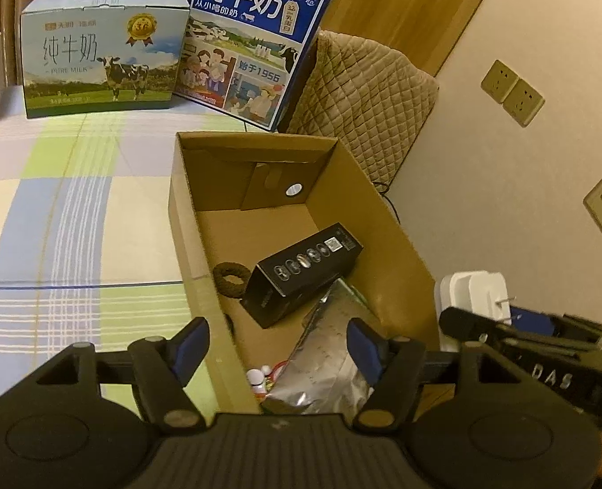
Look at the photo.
**How far does the spot at pixel (538, 252) lie from the point of view of this shot in inches? Round it.**
24

**Compute the norm of the vector from the spot at pixel (566, 289) to the spot at pixel (370, 4). Give it in inches. Round it.**
29

**How far off is the spot at pixel (370, 4) from whoever took this picture in inches? Round it.**
22

